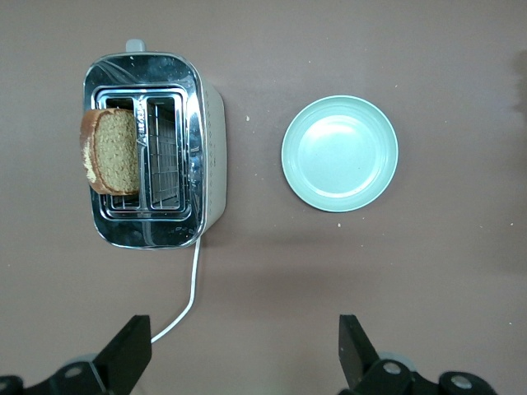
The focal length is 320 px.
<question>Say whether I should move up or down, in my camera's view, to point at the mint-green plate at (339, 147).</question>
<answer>Up</answer>
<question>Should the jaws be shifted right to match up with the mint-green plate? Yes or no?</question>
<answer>Yes</answer>
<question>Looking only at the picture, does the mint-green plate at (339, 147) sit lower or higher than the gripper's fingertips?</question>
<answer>Higher</answer>
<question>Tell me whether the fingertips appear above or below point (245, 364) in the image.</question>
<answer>Above</answer>
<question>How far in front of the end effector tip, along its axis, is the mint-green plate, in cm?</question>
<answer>40.9 centimeters</answer>
